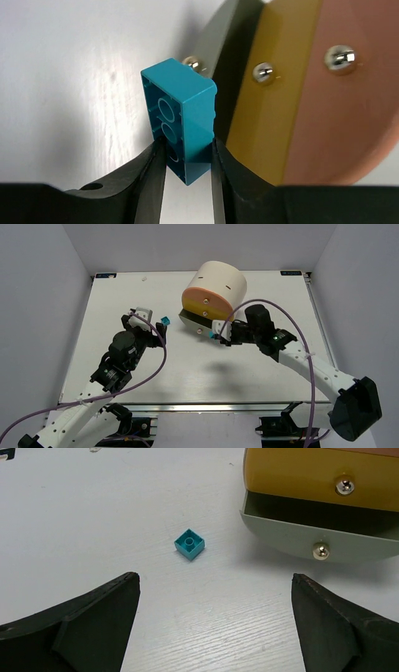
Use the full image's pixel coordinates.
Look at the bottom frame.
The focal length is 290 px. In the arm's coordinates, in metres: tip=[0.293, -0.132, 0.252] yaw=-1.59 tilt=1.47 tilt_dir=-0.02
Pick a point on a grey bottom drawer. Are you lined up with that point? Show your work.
Grey bottom drawer: pixel (324, 541)
Spot straight below the gripper: (216, 669)
Offset right in the picture ≈ 0.135 m
Offset up in the picture ≈ 0.140 m
Picture right, in the arm's axes = (cos(yaw), sin(yaw)) = (cos(-1.59), sin(-1.59)) = (-0.019, -1.000)
Picture up, in the arm's axes = (-sin(yaw), cos(yaw)) = (1.000, -0.019)
Move = offset right · picture right + offset up · picture up = 0.135 · (-0.019, -1.000) + 0.140 · (1.000, -0.019) = (0.137, -0.138) m
Target = tip + move = (0.293, -0.132) + (0.137, -0.138) = (0.430, -0.270) m
Length of the move = √(0.137² + (-0.138)²) = 0.194 m
Lined up (within 0.02 m)? 0.194 ≥ 0.02, so no
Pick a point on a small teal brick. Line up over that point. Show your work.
Small teal brick: pixel (188, 544)
Spot straight below the gripper: (216, 669)
Offset right in the picture ≈ -0.043 m
Offset up in the picture ≈ 0.163 m
Picture right, in the arm's axes = (cos(yaw), sin(yaw)) = (cos(-1.59), sin(-1.59)) = (-0.019, -1.000)
Picture up, in the arm's axes = (-sin(yaw), cos(yaw)) = (1.000, -0.019)
Move = offset right · picture right + offset up · picture up = -0.043 · (-0.019, -1.000) + 0.163 · (1.000, -0.019) = (0.164, 0.040) m
Target = tip + move = (0.293, -0.132) + (0.164, 0.040) = (0.457, -0.092) m
Length of the move = √(0.164² + 0.040²) = 0.169 m
Lined up to begin with (within 0.02 m)? 0.169 ≥ 0.02, so no
